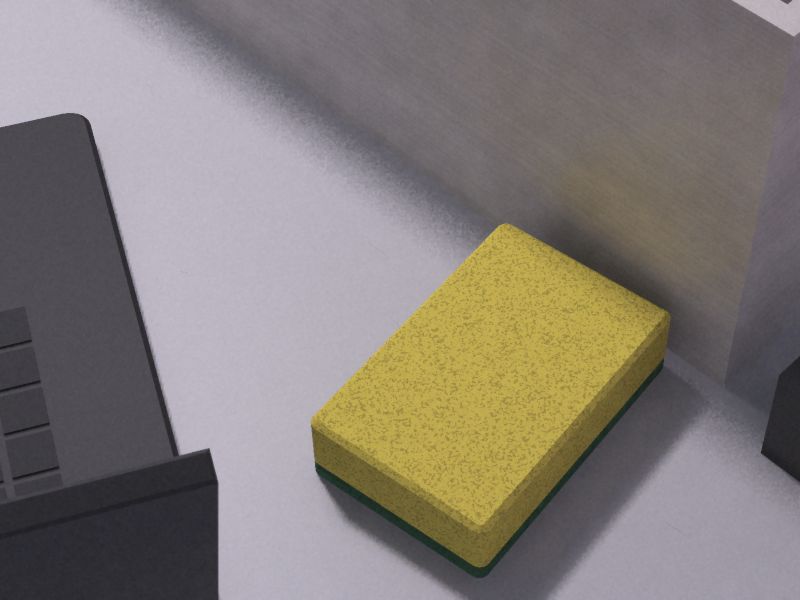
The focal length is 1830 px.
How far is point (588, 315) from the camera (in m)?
0.64
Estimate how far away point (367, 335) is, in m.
0.67
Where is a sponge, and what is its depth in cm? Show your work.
Position in the image: (490, 397)
Edge pixels: (383, 516), (592, 270)
Size in pixels = √((592 − 383)² + (516 − 270)²) = 323 px
Physical size ≈ 11.5 cm
Depth = focal length × physical size ÷ size in pixels = 1830 × 11.5 ÷ 323 = 65.2 cm
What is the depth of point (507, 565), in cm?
60.9
